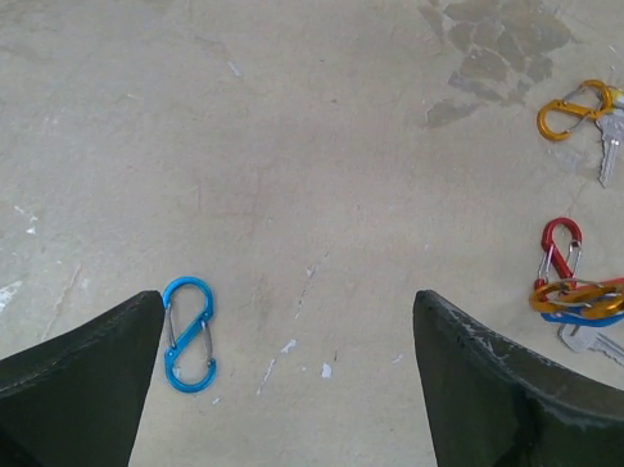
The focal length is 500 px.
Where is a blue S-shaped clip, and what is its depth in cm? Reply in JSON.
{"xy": [198, 326], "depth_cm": 22.9}
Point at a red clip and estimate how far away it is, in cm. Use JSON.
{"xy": [552, 258], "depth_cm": 27.4}
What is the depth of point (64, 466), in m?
0.088
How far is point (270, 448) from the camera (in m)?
0.230
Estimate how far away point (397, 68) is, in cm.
27.3
